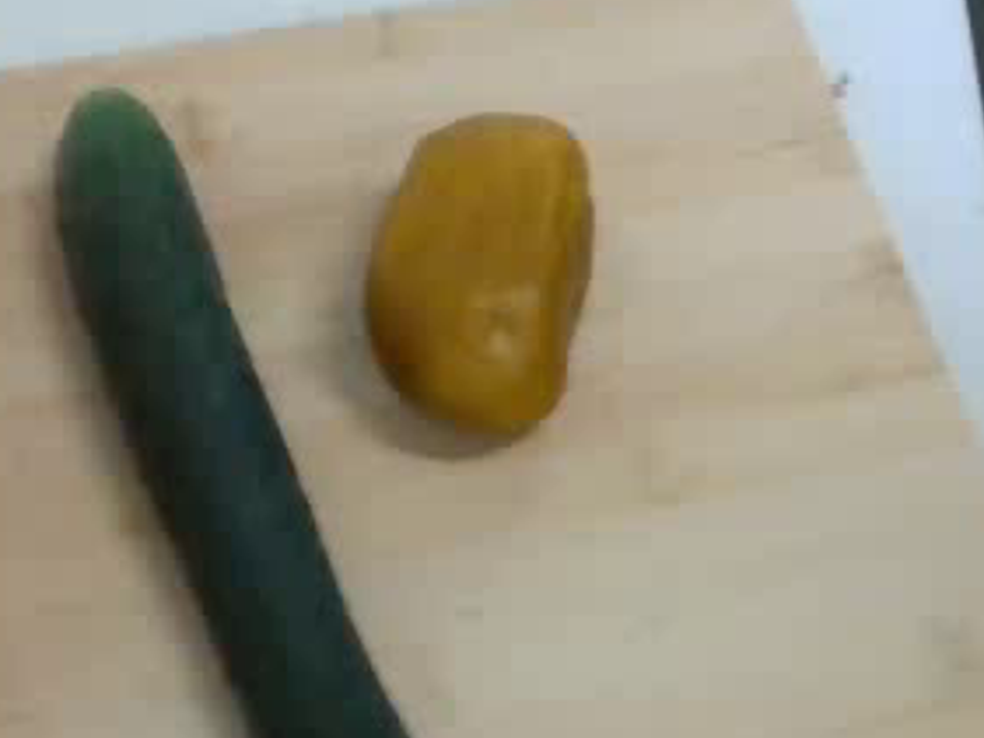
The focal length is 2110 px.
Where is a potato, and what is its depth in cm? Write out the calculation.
Position in the image: (481, 271)
Edge pixels: (373, 247), (585, 295)
Apparent size = √((585 − 373)² + (295 − 247)²) = 217 px
Actual size ≈ 5.8 cm
Depth = focal length × actual size ÷ apparent size = 2110 × 5.8 ÷ 217 = 56.4 cm
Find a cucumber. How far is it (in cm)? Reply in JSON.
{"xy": [229, 501], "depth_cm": 52.1}
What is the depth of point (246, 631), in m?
0.510
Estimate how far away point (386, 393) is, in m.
0.578
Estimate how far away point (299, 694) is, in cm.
50.2
